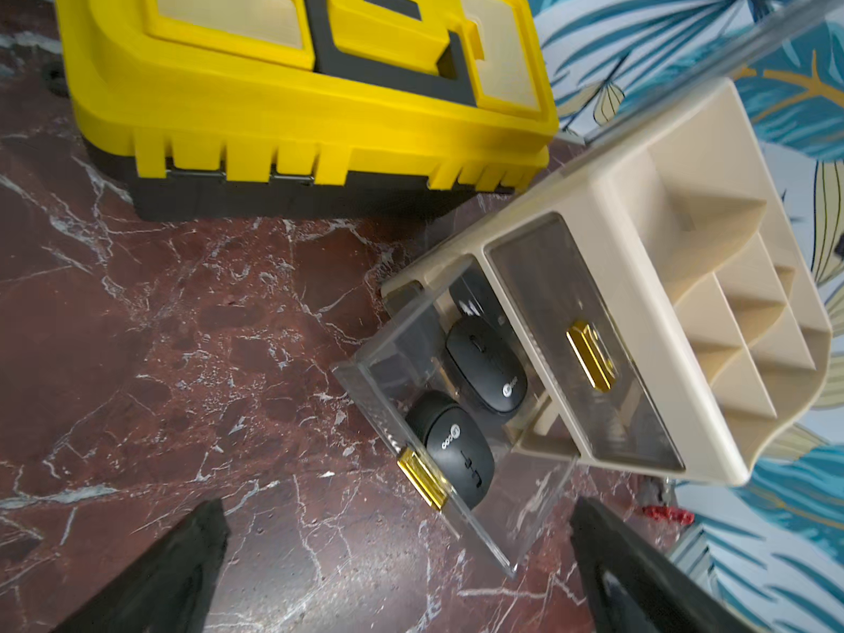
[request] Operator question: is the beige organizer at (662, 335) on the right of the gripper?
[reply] yep
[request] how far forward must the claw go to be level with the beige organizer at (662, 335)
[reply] approx. 11.4 cm
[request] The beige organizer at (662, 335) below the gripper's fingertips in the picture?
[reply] nope
